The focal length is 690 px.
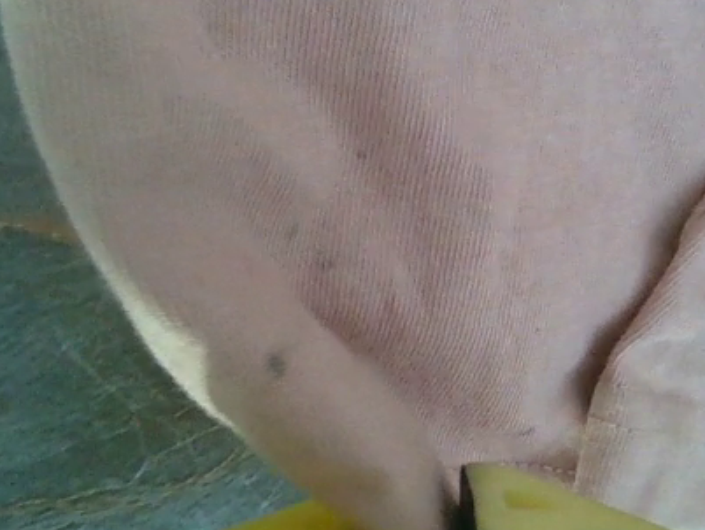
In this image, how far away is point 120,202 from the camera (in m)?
0.075

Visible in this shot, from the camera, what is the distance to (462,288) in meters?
0.103

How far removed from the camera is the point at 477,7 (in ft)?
0.291

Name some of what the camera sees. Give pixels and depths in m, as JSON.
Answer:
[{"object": "pink t-shirt", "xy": [469, 141], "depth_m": 0.096}]

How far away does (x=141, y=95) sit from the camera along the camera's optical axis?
0.237ft

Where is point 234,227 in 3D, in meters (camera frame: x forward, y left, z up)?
(0.081, 0.013, 0.004)

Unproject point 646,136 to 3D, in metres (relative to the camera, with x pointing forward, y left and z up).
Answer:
(0.107, -0.047, 0.021)

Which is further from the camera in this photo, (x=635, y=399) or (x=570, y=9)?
(x=635, y=399)

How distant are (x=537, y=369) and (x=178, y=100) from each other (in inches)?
2.80

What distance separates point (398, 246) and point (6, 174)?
0.049m

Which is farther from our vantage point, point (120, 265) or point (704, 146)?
point (704, 146)

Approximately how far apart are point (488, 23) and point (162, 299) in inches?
2.15

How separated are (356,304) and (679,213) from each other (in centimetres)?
6.0

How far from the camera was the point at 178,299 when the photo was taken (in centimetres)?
7.7

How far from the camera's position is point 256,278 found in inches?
3.24

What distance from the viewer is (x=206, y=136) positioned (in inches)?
3.01

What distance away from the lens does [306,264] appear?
0.088m

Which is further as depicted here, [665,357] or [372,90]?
[665,357]
